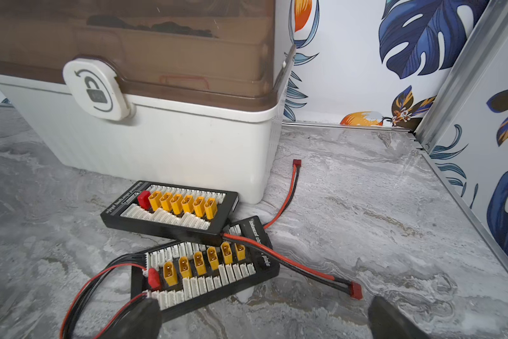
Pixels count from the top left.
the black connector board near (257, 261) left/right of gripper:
left
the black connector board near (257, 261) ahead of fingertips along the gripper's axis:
10.3 centimeters
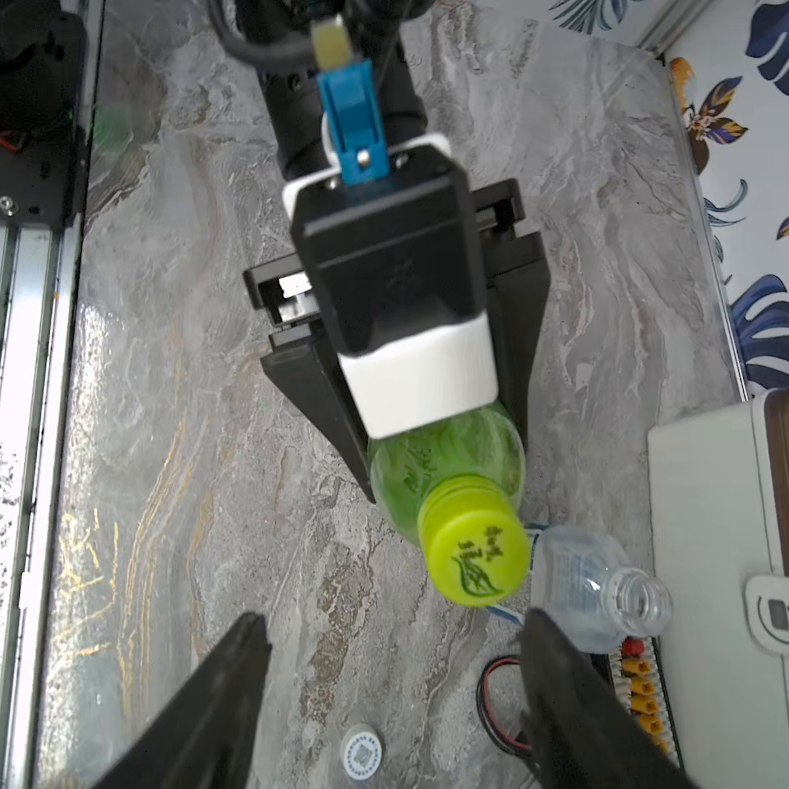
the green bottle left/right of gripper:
right
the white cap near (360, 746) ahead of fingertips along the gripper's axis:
12.3 centimeters
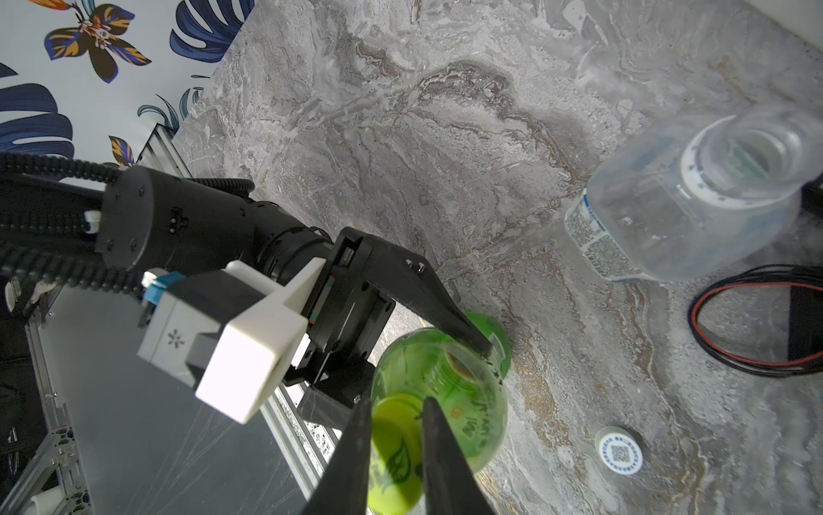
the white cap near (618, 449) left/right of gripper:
right
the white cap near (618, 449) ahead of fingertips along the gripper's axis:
8.2 centimeters
